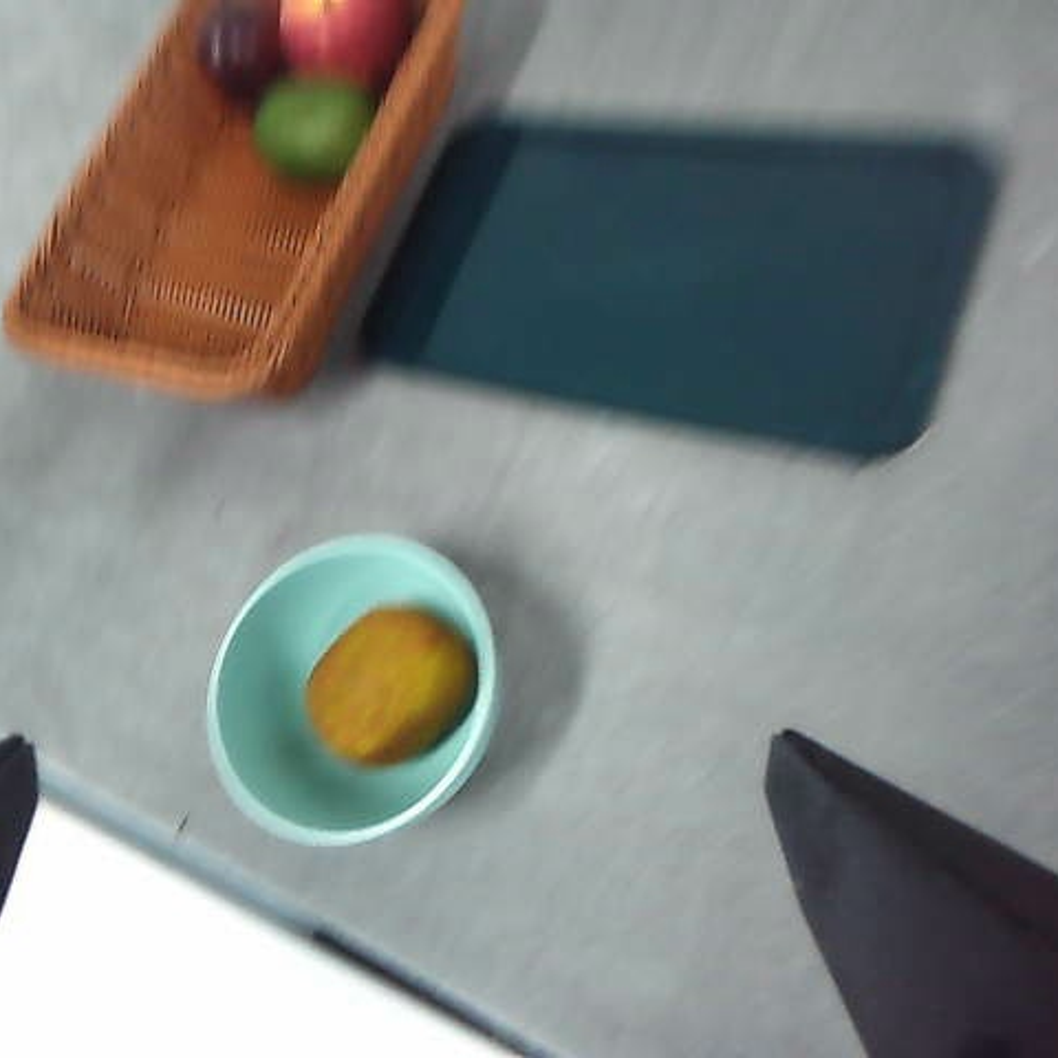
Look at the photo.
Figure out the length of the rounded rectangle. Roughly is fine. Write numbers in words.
Twenty-six centimetres

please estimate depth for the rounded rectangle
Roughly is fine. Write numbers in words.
Forty-five centimetres

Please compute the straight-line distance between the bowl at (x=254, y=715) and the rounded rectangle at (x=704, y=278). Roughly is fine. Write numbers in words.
Twenty-eight centimetres

